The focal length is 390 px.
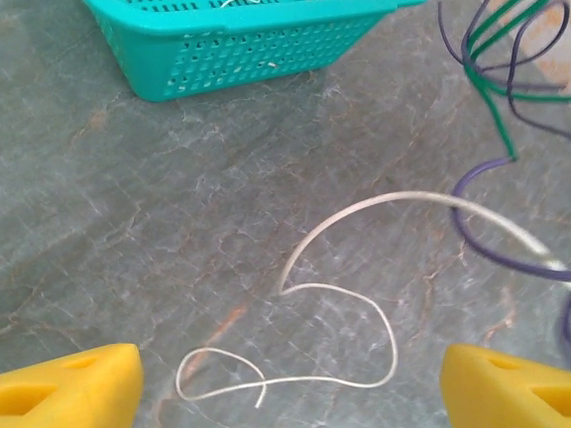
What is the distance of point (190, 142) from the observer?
29.2 centimetres

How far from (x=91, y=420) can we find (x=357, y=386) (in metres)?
0.213

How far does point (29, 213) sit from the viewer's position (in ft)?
0.761

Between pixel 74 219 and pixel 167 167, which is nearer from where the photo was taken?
pixel 74 219

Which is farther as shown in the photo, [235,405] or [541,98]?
[541,98]

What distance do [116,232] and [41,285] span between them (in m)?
0.051

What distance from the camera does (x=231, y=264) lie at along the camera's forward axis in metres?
0.262

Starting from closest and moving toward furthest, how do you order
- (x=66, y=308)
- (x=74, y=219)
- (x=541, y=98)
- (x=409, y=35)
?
(x=66, y=308)
(x=74, y=219)
(x=409, y=35)
(x=541, y=98)

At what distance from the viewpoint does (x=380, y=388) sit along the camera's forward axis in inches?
10.18

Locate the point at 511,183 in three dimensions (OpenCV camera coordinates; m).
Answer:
(0.234, -0.031, 0.401)

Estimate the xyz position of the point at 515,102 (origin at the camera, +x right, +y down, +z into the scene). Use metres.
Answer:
(0.282, -0.136, 0.474)

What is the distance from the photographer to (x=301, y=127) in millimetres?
336

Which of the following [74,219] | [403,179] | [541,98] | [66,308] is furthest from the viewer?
[541,98]

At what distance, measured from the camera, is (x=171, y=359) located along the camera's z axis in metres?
0.224

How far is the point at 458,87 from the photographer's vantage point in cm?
44.5

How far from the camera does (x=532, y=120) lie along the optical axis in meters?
0.469

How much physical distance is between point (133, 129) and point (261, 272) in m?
0.138

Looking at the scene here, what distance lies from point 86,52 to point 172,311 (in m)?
0.209

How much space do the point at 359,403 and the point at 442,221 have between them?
17.6cm

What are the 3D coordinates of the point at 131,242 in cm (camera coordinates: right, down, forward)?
(-9.7, 1.8, 24.5)

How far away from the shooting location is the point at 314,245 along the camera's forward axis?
0.290m

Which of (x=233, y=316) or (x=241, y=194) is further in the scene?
(x=241, y=194)

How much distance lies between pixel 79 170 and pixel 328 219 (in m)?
0.178
